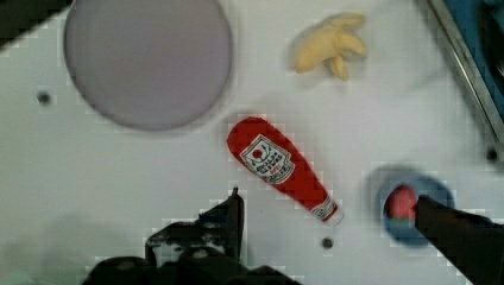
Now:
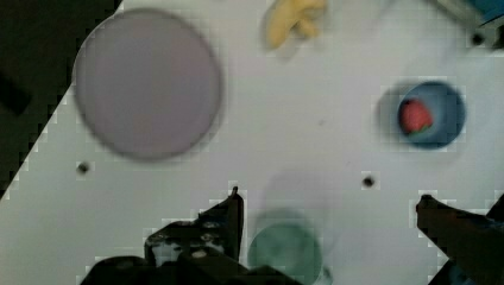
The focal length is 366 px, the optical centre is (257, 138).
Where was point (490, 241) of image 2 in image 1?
on the gripper
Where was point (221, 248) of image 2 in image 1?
on the gripper
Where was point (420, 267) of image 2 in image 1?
out of view
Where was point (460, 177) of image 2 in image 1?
hidden
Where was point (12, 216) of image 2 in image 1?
out of view
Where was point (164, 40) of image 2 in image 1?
out of view
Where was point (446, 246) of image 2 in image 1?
on the gripper
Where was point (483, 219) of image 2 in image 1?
on the gripper
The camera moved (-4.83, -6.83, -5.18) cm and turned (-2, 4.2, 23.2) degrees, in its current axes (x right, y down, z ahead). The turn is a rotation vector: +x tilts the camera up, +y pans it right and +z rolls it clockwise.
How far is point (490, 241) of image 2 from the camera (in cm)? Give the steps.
Match in image 1: it moves with the camera, so can't triangulate
Estimated depth ≈ 11.9 cm
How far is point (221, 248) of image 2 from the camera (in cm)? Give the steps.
Match in image 1: it moves with the camera, so can't triangulate
Estimated depth ≈ 11.0 cm
